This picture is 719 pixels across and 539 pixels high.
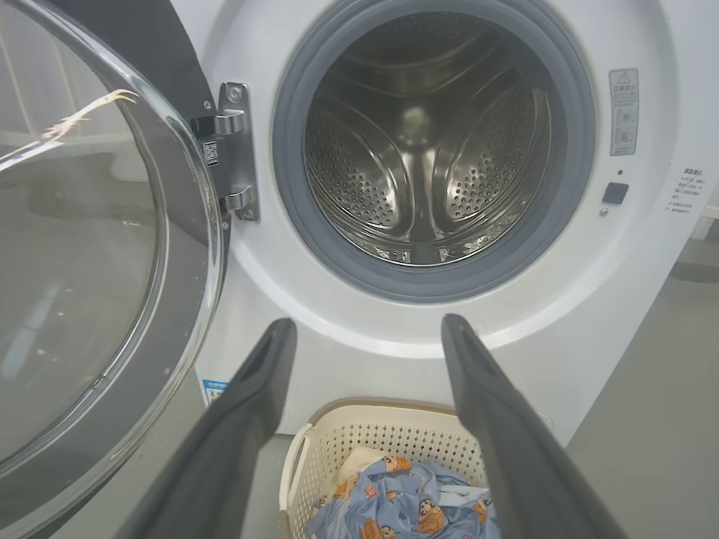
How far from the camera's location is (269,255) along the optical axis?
438mm

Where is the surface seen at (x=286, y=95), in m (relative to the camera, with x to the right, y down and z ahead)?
(-0.067, -0.160, 0.340)

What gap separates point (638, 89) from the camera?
1.034 ft

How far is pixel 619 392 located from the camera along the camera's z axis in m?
0.719

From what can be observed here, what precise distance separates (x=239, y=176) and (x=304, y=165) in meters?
0.065

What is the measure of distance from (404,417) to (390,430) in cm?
3.1

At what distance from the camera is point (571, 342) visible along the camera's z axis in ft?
1.491

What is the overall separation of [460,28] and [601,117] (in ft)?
0.514

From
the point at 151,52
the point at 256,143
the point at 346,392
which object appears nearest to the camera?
the point at 151,52

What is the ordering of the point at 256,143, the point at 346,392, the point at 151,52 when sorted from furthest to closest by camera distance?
1. the point at 346,392
2. the point at 256,143
3. the point at 151,52

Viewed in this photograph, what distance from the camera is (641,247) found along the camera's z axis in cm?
37.9

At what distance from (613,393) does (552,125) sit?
0.617 metres

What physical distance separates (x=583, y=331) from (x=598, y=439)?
31.8cm

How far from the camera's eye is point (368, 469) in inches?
18.52

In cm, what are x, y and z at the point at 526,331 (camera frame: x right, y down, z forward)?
(20.6, 7.7, 45.2)

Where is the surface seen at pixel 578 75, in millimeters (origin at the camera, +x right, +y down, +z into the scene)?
(195, -173, 313)

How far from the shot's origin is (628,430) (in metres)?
0.643

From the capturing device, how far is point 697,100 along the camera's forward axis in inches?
11.98

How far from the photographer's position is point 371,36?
1.053 feet

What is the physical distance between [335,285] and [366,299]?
0.043 metres

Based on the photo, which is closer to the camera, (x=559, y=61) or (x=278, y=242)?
(x=559, y=61)
